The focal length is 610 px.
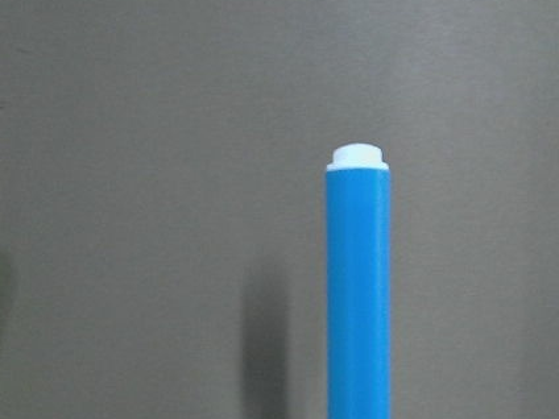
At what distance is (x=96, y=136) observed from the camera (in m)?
0.218

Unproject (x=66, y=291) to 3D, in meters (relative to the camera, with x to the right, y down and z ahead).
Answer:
(-0.073, 0.029, 0.212)

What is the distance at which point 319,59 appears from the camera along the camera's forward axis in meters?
0.224

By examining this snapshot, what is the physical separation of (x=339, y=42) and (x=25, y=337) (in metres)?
0.152

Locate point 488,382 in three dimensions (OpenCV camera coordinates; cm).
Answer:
(7.6, 6.3, 21.5)

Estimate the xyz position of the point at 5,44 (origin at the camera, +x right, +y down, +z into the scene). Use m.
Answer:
(-0.095, -0.057, 0.219)

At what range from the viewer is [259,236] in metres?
0.218

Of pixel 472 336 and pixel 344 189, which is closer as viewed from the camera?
pixel 344 189

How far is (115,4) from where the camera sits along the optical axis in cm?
22.2

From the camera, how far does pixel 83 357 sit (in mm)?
210

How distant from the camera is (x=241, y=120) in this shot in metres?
0.221

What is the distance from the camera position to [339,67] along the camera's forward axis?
8.83 inches

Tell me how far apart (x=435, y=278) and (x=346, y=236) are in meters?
0.085

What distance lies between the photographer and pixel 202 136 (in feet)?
0.721

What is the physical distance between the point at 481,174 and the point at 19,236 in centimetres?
16.6

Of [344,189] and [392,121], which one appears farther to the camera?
[392,121]

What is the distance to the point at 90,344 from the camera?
0.211 metres

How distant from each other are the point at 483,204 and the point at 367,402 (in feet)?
0.351
